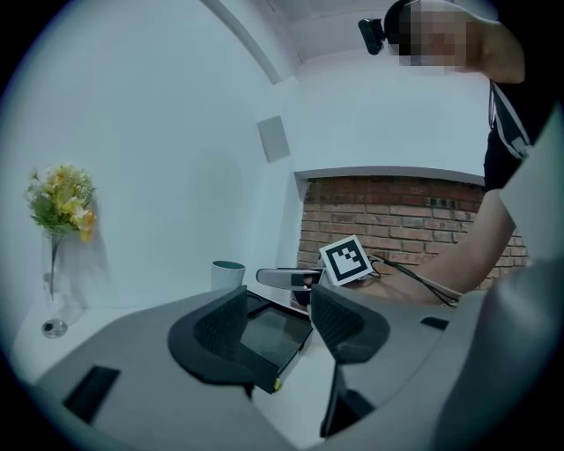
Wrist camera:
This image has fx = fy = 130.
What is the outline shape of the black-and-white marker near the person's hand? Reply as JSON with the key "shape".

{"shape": "square"}

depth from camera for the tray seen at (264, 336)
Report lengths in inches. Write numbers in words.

Nine inches.

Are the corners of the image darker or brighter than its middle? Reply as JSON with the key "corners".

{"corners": "darker"}

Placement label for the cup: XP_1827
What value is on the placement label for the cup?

XP_1827

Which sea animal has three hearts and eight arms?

An octopus

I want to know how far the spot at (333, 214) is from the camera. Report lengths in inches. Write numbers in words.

Twenty-seven inches.

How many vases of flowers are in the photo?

There is one vase of flowers.

